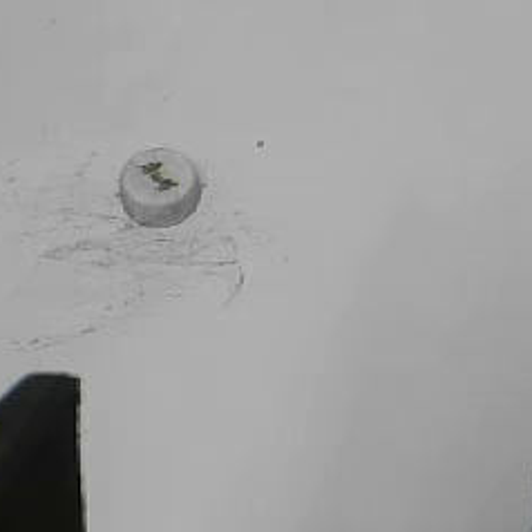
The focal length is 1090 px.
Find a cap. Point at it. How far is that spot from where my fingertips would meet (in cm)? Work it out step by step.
Where the fingertips would meet: at (318, 454), depth ≈ 12.1 cm
Cap: at (159, 184), depth ≈ 41.6 cm
Ahead = object depth − fingertip depth = 41.6 − 12.1 = 29.5 cm
Right of the fingertips ≈ -6.3 cm
Down from the fingertips ≈ -4.1 cm
Straight-line distance = √(ahead² + right² + down²) = √(29.5² + (-6.3)² + (-4.1)²) = 30.4 cm
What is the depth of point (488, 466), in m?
0.370
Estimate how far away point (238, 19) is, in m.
0.483
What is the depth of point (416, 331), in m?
0.398
